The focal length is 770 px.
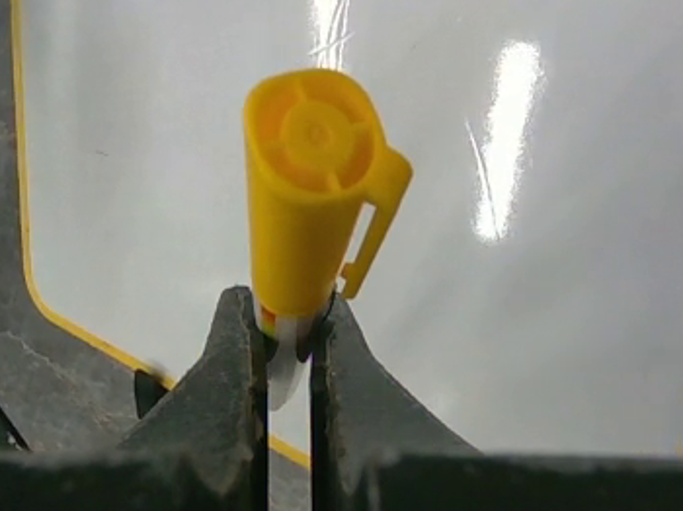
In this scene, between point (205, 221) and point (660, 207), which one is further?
point (205, 221)

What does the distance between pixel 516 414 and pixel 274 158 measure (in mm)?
203

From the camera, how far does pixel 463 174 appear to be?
0.814 feet

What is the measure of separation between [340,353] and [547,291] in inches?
5.76

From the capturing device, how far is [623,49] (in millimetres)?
209

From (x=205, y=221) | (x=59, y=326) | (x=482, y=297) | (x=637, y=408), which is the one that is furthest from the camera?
(x=59, y=326)

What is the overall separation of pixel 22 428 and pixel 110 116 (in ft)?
0.665

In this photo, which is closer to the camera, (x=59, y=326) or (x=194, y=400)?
(x=194, y=400)

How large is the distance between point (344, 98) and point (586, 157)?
161mm

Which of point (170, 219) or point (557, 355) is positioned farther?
point (170, 219)

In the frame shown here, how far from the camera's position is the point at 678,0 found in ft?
0.650

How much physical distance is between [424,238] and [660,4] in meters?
0.103

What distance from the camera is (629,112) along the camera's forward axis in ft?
0.699

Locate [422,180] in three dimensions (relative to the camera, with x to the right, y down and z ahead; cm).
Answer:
(2.7, -2.6, 25.8)

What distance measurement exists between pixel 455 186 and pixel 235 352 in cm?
15.5

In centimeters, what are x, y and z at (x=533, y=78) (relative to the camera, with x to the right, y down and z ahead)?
(5.7, -5.2, 22.6)

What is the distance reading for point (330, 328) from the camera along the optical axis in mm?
122

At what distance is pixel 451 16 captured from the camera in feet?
0.774

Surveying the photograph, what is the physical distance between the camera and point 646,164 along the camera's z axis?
0.214m

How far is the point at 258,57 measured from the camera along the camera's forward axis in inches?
11.25

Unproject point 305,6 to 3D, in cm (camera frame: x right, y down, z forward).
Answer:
(-1.3, -8.8, 26.7)

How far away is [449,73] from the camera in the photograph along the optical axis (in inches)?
9.51

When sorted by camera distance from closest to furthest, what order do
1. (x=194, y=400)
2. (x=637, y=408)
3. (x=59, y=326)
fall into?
(x=194, y=400) < (x=637, y=408) < (x=59, y=326)
